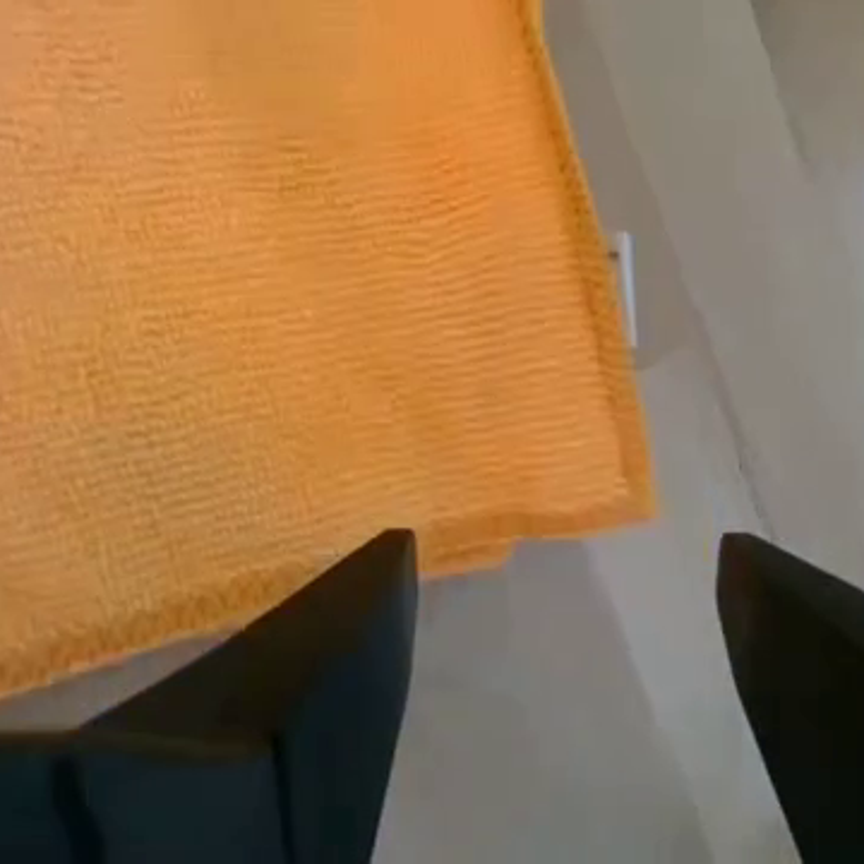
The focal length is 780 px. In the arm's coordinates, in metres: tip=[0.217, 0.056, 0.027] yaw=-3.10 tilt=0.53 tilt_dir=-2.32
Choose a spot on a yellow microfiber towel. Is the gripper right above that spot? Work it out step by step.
Yellow microfiber towel: pixel (183, 327)
Where the gripper would land: (479, 529)
Gap right in the picture: about -0.053 m
Gap up in the picture: about 0.036 m
Picture right, in the arm's axes = (cos(yaw), sin(yaw)) = (cos(-3.10), sin(-3.10)) = (-0.999, -0.042)
Picture up, in the arm's axes = (-sin(yaw), cos(yaw)) = (0.042, -0.999)
Move = gap right * picture right + gap up * picture up = -0.053 * (-0.999, -0.042) + 0.036 * (0.042, -0.999) = (0.054, -0.034) m
New position = tip + move = (0.217, 0.056) + (0.054, -0.034) = (0.271, 0.022) m
Distance to move = sqrt(0.054^2 + (-0.034)^2) = 0.064 m
Lined up (within 0.02 m)? 0.064 >= 0.02, so no
